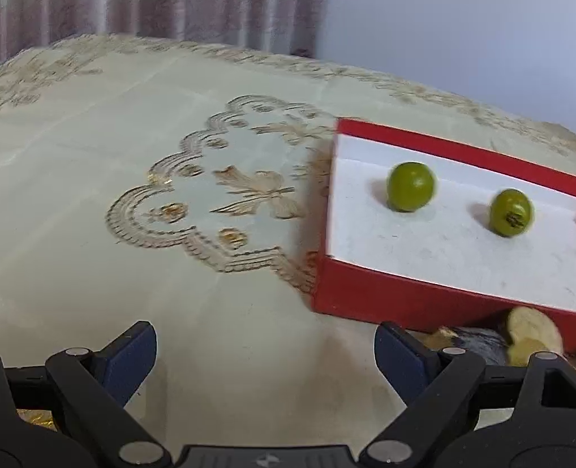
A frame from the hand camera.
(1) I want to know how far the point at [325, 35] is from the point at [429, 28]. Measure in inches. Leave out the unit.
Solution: 13.6
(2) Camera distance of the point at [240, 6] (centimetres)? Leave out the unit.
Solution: 105.6
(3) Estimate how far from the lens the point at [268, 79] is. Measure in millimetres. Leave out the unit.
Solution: 504
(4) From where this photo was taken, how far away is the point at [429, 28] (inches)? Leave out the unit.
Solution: 43.9
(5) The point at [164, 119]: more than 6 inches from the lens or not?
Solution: Yes.
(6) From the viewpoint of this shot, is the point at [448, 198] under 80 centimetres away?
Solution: Yes.
